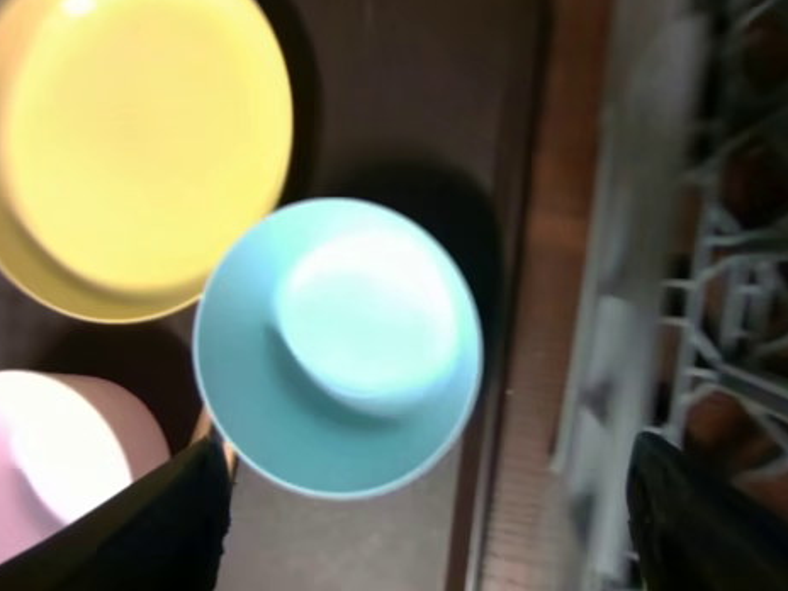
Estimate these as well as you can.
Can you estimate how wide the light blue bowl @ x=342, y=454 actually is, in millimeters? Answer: 117 millimeters
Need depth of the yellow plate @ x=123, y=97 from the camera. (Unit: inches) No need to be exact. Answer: 11 inches
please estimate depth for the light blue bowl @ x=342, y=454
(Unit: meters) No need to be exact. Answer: 0.24 meters
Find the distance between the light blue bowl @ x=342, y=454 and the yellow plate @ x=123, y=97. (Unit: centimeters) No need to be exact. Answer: 21 centimeters
